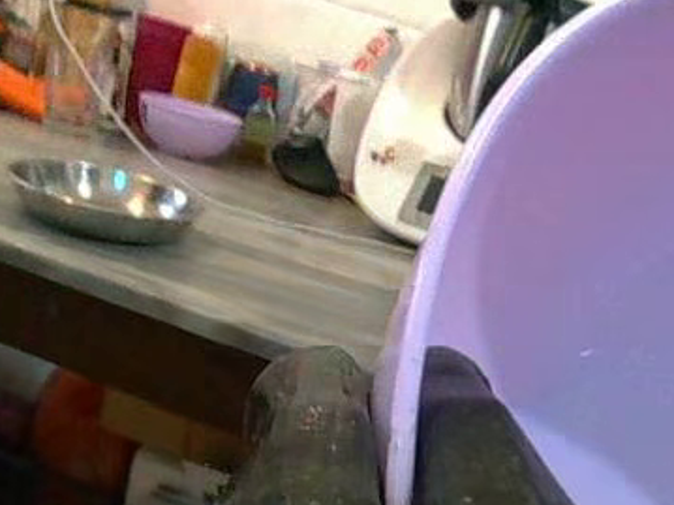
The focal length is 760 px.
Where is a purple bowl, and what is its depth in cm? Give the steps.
Location: (188, 130)
Endpoints: (141, 116), (233, 141)
Apparent span = sqrt((233 - 141)^2 + (141 - 116)^2) = 95 px
True span ≈ 12.3 cm
Depth = focal length * true span / apparent span = 760 * 12.3 / 95 = 98.4 cm
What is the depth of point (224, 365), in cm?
50.8
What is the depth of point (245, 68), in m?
1.085
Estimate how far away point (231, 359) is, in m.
0.504
